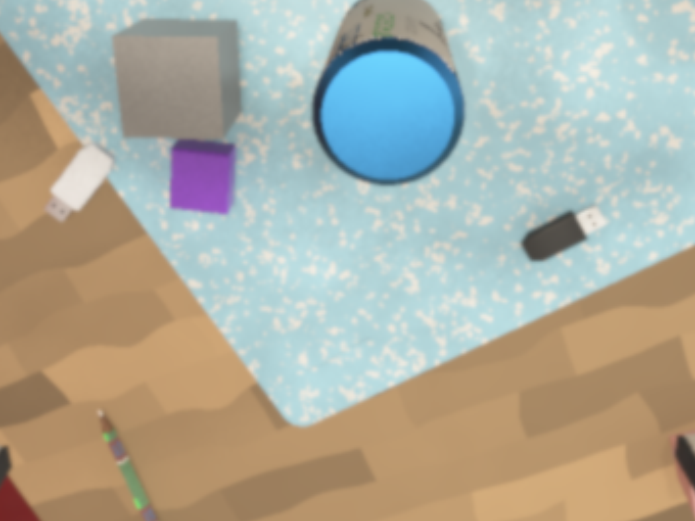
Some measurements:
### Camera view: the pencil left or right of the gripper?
left

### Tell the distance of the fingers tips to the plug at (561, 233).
approximately 12.4 inches

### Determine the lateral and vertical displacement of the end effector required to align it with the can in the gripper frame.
right 0.5 inches; up 1.0 inches

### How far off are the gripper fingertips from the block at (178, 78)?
approximately 10.3 inches

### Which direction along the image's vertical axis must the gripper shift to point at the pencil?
down

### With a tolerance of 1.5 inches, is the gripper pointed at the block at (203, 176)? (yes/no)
no

